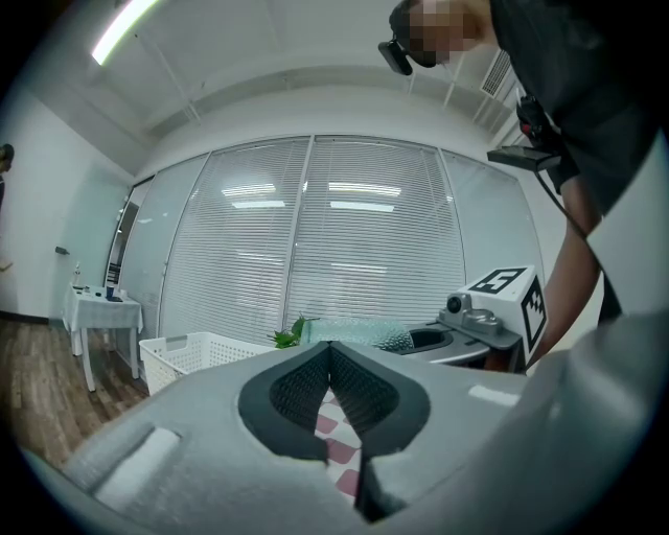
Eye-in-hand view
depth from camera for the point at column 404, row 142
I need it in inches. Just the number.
43.5
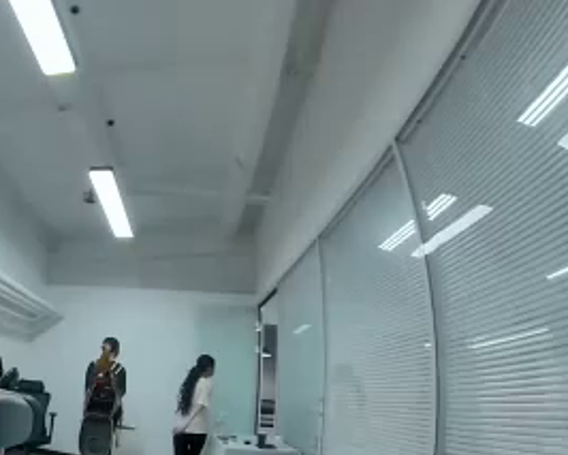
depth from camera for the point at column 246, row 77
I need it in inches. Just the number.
106.8
